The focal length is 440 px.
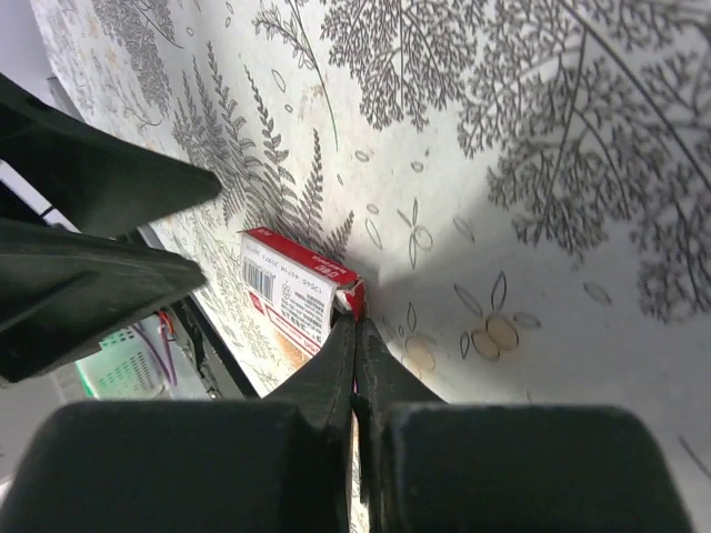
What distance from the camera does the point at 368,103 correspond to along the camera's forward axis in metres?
0.11

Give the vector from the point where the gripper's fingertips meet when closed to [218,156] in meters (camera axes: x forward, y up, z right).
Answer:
(0.056, 0.073, -0.066)

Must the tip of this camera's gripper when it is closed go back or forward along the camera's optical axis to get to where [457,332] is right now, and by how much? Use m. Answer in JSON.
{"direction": "back", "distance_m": 0.028}

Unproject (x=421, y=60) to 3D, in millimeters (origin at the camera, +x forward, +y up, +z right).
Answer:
(95, 47, 14)

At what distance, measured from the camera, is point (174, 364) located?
0.56m

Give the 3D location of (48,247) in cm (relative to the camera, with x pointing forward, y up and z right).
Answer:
(13.8, 0.8, -10.0)

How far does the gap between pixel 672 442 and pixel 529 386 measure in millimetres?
31

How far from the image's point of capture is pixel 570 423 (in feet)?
0.11

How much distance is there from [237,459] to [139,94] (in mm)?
293

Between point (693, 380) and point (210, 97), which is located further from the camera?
point (210, 97)

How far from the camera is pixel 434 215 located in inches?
4.37

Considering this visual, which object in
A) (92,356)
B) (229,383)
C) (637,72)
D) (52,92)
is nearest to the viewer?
(637,72)

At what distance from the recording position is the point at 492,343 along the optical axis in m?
0.11

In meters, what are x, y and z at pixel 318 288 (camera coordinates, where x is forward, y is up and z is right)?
(0.145, -0.006, -0.014)

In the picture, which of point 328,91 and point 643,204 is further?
point 328,91

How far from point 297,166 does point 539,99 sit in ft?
0.30

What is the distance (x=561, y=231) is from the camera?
8.5 centimetres

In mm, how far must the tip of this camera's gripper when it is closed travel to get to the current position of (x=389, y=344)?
13

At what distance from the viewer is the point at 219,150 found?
0.20 metres

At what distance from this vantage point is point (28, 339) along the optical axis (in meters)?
0.16

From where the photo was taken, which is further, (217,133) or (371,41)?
(217,133)

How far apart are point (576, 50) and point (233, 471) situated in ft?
0.26

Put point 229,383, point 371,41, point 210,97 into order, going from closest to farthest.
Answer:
point 371,41 < point 210,97 < point 229,383

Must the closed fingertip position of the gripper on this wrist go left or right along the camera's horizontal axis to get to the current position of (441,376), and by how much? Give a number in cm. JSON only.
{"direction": "right", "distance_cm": 2.6}

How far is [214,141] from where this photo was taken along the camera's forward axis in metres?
0.20

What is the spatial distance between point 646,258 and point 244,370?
290 millimetres

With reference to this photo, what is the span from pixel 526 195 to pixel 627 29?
0.106 ft
